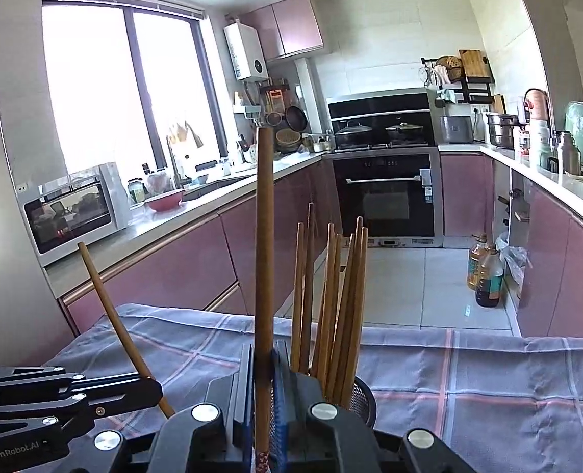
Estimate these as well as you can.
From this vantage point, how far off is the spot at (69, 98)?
That's 1174 mm.
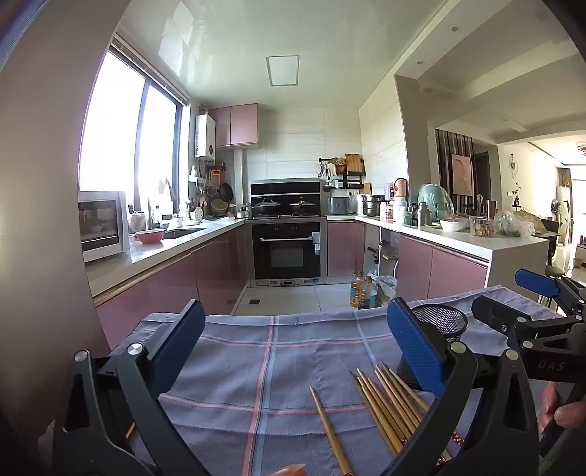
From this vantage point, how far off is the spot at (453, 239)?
That's 851 mm.
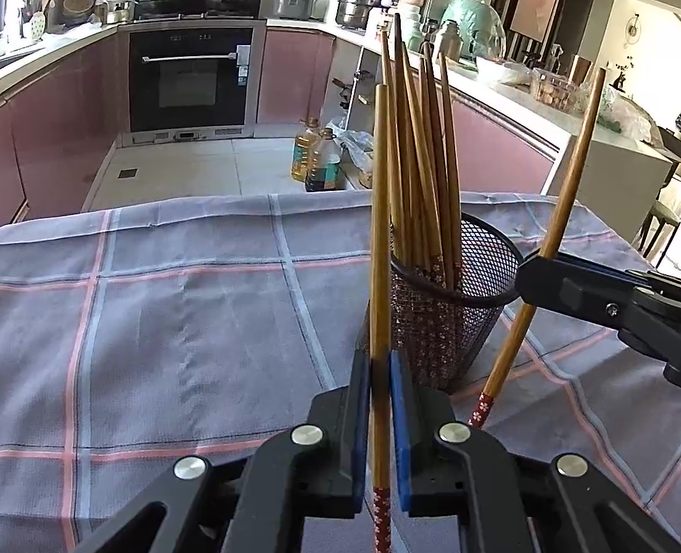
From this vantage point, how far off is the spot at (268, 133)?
That's 2394 mm.
